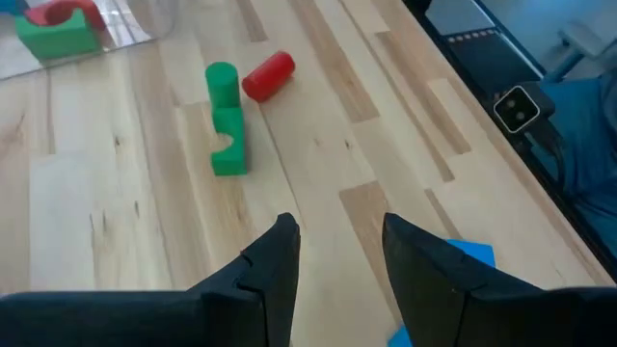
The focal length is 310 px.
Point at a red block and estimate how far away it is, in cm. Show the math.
Pixel: (264, 81)
Opposite edges: (248, 95), (291, 59)
Span in the image = √((291 − 248)² + (95 − 59)²) = 56 px
Actual span ≈ 6.5 cm
Distance = focal length × actual span / span in the image = 310 × 6.5 / 56 = 36.0 cm
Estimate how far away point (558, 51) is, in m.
1.815
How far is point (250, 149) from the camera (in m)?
0.321
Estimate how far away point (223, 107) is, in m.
0.306
